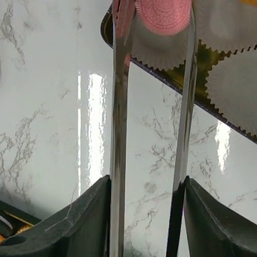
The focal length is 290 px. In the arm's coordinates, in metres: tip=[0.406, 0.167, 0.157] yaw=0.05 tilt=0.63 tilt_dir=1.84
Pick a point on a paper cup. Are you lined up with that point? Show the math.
Paper cup: at (151, 55)
Going straight down, the gripper lands at: (169, 130)
Error right in the image ~ -0.012 m
Error up in the image ~ 0.068 m
Image right, in the arm's axes = (cos(yaw), sin(yaw)) = (cos(0.05), sin(0.05)) = (0.999, 0.050)
Image up, in the arm's axes = (-sin(yaw), cos(yaw)) = (-0.050, 0.999)
Move = error right * image right + error up * image up = -0.012 * (0.999, 0.050) + 0.068 * (-0.050, 0.999) = (-0.015, 0.067) m
Target = tip + move = (0.406, 0.167) + (-0.015, 0.067) = (0.391, 0.234) m
Distance to move = sqrt((-0.015)**2 + 0.067**2) = 0.069 m
Lined up (within 0.02 m)? 0.069 >= 0.02, so no
